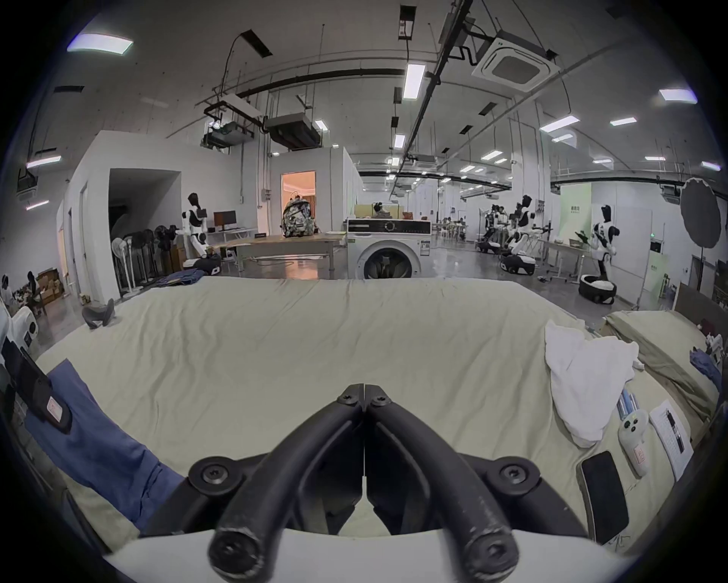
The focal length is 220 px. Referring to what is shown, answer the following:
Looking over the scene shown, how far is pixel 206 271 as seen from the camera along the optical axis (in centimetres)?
305.7

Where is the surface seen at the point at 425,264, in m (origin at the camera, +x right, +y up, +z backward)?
(0.438, 0.191, -1.483)

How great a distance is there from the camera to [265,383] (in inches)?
13.71

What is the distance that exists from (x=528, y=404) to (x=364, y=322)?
0.44 metres

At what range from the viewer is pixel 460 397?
31.5cm

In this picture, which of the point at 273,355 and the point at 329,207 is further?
the point at 329,207

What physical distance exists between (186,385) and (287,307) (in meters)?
0.40

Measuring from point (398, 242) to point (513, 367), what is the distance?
1.18 meters

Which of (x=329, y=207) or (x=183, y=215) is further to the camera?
(x=329, y=207)

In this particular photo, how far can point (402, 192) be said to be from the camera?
23.003ft

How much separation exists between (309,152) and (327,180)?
108.4 cm

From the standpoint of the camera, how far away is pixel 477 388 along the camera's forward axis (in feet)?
1.08

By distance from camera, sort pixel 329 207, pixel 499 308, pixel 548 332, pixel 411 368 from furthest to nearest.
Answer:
pixel 329 207 > pixel 499 308 > pixel 548 332 > pixel 411 368

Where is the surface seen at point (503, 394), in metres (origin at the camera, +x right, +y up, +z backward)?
(0.248, -0.183, -0.303)

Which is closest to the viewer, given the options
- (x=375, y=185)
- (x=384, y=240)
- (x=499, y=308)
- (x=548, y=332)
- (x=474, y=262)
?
(x=548, y=332)

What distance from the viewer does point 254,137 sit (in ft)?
15.07

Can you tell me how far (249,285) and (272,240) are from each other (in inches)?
21.24

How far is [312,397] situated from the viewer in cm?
32.7

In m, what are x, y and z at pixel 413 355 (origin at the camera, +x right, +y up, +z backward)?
(0.105, -0.134, -0.437)

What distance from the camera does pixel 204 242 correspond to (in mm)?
3127

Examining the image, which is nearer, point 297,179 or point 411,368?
point 411,368

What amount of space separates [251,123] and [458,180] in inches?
265.69

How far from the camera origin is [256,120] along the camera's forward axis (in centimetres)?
390.1
